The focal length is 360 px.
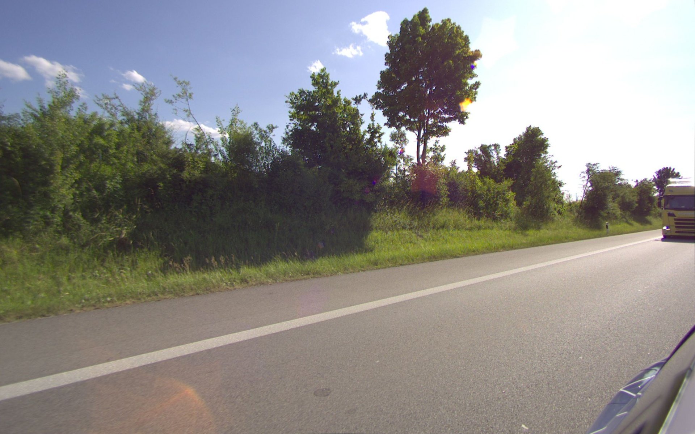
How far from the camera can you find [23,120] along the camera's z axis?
905 cm

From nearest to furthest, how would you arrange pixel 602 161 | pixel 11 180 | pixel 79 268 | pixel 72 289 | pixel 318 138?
pixel 72 289 < pixel 79 268 < pixel 11 180 < pixel 318 138 < pixel 602 161

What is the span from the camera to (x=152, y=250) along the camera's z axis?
9087mm

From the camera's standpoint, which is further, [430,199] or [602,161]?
[602,161]

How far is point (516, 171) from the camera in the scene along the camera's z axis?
108ft

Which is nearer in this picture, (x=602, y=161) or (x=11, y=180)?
(x=11, y=180)

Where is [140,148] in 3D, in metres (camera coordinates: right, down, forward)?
(-6.30, -1.92, 11.20)

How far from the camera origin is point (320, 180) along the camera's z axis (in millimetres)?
14130

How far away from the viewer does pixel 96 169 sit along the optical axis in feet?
35.7

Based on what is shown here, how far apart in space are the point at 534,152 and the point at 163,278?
123ft

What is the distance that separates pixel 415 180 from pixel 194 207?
1200cm

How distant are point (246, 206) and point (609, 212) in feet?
143

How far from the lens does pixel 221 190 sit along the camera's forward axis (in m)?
12.1

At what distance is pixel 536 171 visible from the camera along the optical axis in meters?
30.1

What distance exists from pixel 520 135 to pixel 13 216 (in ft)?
135

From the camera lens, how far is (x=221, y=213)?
11.5 meters

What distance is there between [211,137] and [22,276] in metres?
6.60

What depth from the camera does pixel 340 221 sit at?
14151mm

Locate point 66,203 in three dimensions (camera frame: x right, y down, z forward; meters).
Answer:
(-6.91, -0.22, 8.97)

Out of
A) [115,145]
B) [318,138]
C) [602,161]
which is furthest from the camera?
[602,161]

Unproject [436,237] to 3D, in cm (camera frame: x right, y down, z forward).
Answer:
(441, 114, 1688)

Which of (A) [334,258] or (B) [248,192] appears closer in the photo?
(A) [334,258]

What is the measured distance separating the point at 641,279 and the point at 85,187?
1431cm
